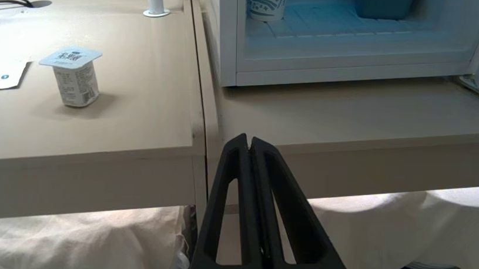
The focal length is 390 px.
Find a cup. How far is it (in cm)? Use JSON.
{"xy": [72, 76], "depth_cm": 48.7}
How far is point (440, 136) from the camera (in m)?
0.468
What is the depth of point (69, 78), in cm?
48.9
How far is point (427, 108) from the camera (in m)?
0.508
